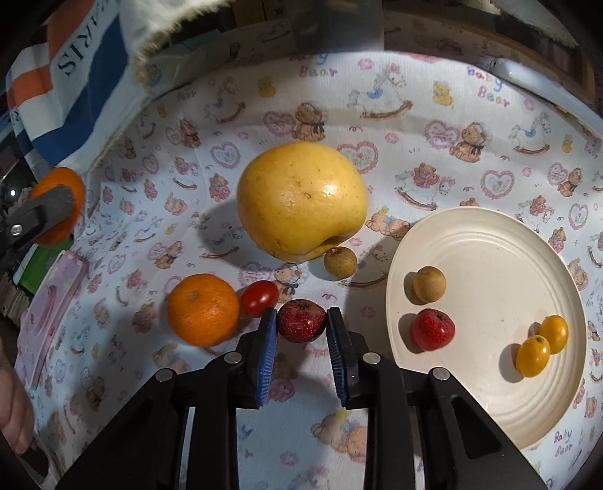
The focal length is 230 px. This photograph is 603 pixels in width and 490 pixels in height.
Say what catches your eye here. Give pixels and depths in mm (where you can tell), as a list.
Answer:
- plate [501,406]
- dark red speckled fruit [300,320]: 113 mm

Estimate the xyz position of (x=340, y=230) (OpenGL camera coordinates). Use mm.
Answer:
(24, 15, -141)

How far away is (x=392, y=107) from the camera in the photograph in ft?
0.437

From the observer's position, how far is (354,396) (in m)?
0.065

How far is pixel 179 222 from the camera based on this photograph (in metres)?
0.251

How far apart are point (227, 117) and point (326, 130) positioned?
9.2 centimetres

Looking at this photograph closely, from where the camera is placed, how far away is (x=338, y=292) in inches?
6.43

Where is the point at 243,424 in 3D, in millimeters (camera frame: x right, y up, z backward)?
(-36, -104, -110)

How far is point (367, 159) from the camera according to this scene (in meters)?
0.178

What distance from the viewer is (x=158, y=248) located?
0.749 ft

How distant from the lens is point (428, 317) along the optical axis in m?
0.113

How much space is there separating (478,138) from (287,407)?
9.09 inches

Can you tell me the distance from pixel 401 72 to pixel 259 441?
0.253 metres

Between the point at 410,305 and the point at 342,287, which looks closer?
the point at 410,305

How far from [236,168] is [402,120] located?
0.549ft

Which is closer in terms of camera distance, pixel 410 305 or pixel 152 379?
pixel 152 379

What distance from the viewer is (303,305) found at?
4.69 inches

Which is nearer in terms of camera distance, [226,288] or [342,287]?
[226,288]
